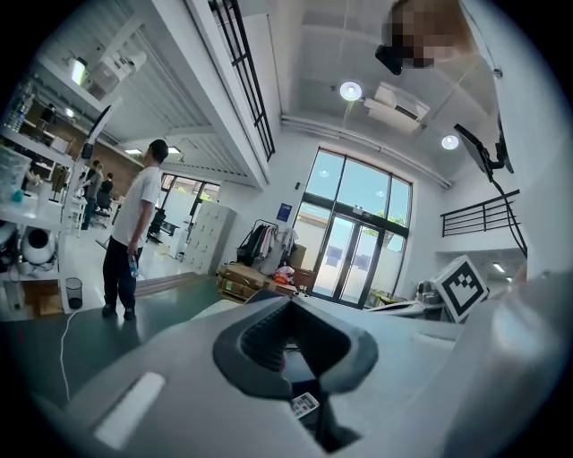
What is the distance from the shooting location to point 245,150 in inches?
79.99

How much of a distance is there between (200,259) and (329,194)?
370.9 cm

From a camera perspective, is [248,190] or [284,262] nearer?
[284,262]

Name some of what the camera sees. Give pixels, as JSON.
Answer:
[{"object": "remote control", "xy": [305, 404]}]

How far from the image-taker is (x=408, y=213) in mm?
3434

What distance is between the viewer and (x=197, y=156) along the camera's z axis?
2880 mm

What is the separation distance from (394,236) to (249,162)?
426.3cm

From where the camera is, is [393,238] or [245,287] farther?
[393,238]

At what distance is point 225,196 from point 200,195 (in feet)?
3.239

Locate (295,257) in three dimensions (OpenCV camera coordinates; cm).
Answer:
(16.4, 63.7, 318.5)

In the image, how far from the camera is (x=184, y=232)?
118.42 inches

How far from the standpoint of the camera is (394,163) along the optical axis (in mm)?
3350

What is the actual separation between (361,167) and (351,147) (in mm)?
702

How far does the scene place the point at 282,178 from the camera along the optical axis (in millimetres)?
3500

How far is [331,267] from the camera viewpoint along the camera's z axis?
11.163 feet

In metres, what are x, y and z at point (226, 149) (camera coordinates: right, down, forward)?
(-1.256, -1.666, 2.392)

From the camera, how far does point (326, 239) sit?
345.8cm

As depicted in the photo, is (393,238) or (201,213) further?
(393,238)
